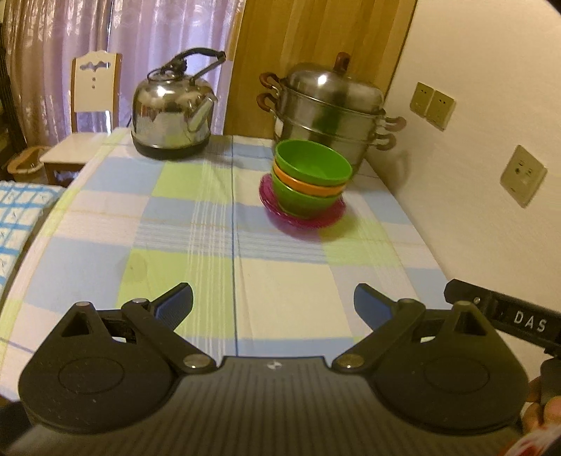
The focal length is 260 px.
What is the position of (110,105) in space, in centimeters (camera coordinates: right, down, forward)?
(-103.5, -73.2, 129.1)

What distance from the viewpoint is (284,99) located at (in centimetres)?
59.1

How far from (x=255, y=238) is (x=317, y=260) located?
4.81 inches

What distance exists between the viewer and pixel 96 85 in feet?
3.886

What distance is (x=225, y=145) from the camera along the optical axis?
2.447 feet

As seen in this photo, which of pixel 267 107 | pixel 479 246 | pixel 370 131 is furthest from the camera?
pixel 267 107

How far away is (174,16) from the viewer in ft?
3.655

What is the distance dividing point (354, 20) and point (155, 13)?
4.050 ft

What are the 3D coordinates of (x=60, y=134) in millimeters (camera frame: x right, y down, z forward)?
(-1594, -650, 1374)

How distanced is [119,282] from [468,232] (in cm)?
68.2

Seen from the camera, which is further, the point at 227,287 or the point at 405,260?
the point at 405,260

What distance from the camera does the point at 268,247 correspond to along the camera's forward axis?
0.476m

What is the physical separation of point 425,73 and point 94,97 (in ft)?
5.721

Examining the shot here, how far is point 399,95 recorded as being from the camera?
70.6 centimetres

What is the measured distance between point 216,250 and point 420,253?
1.519ft

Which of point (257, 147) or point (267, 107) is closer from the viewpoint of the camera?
point (267, 107)

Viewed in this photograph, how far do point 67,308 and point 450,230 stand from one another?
76.5 cm

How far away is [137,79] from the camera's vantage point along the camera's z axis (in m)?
1.306

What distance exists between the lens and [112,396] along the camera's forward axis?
40mm

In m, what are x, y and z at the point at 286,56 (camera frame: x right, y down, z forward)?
(0.036, -0.485, 0.658)

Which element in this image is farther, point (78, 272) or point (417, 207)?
point (417, 207)

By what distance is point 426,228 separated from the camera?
596 millimetres

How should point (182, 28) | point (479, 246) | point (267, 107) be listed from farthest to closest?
point (182, 28) > point (267, 107) > point (479, 246)
